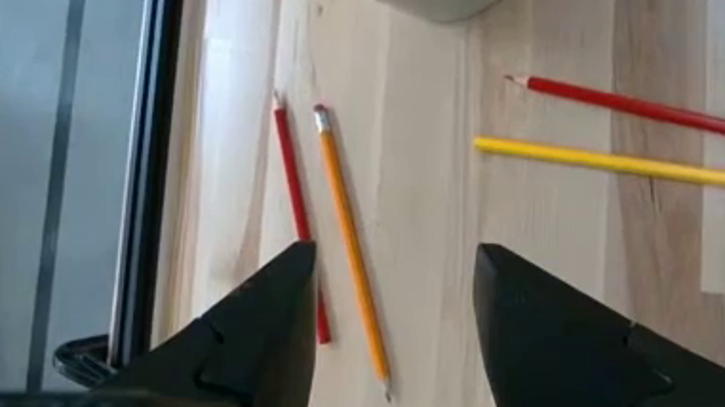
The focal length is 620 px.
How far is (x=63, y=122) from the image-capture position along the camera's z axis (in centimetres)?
194.1

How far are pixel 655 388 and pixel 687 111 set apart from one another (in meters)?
0.290

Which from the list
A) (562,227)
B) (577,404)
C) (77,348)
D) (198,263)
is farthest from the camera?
(77,348)

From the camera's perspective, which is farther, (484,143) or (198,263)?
(198,263)

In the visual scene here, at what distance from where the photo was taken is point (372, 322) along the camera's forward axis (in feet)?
1.251

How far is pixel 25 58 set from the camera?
205.6 cm

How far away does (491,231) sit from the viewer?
355mm

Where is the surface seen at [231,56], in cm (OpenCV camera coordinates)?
(-9.8, -11.0, 45.2)

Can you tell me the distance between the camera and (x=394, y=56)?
0.389 m

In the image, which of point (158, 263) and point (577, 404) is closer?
point (577, 404)

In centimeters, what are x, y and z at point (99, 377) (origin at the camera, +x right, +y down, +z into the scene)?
(-20.1, 13.3, 47.4)

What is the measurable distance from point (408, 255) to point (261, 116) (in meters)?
0.148

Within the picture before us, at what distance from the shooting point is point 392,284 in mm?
381

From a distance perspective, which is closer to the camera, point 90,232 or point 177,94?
point 177,94

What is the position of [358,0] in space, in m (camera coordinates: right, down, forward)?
(-0.003, -0.135, 0.404)

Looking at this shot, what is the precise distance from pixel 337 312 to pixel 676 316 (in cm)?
19.3

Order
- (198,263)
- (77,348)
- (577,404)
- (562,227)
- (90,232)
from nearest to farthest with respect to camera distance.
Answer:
(577,404), (562,227), (198,263), (77,348), (90,232)

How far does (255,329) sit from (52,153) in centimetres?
213.4

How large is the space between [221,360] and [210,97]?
0.419 m

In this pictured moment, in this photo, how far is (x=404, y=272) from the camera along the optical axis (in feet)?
1.240

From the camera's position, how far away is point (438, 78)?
37.5cm

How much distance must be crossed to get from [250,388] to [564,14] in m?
0.331

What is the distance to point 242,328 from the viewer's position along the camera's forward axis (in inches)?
2.86
